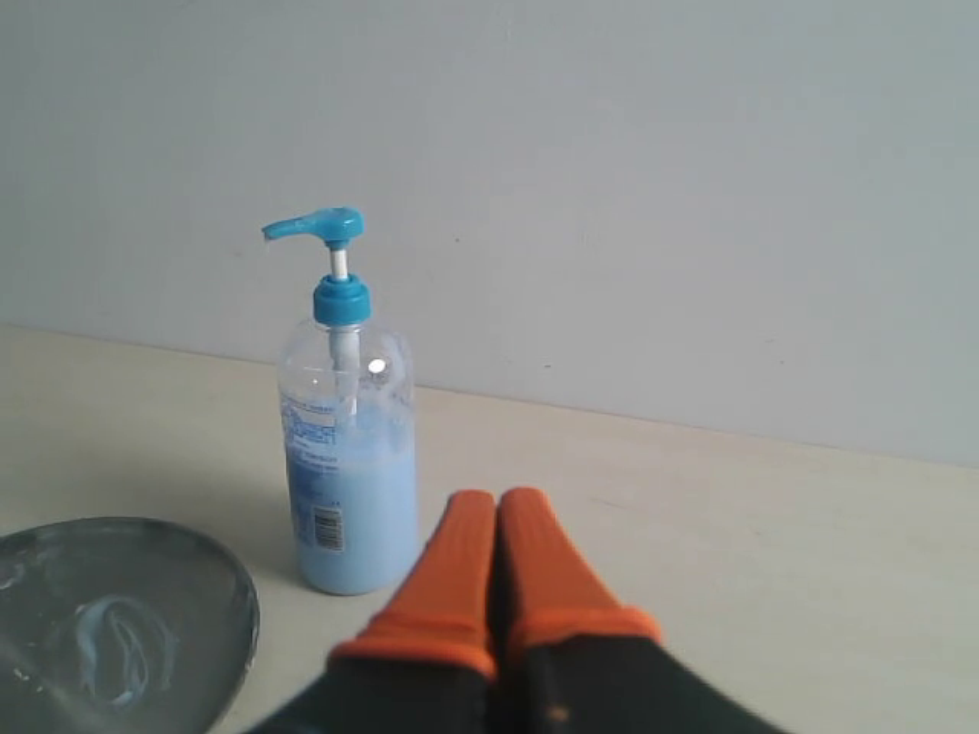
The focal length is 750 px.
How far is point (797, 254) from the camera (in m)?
0.63
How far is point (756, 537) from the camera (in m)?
0.59
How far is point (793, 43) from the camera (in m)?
0.56
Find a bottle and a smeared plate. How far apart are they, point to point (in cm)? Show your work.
Bottle: pixel (344, 367), depth ≈ 46.7 cm
Smeared plate: pixel (130, 612), depth ≈ 50.2 cm
Difference across the image ≈ 21.9 cm
Depth difference = 50.2 - 46.7 = 3.5 cm
Distance = sqrt(difference across the image^2 + depth difference^2) = sqrt(21.9^2 + 3.5^2) = 22.2 cm
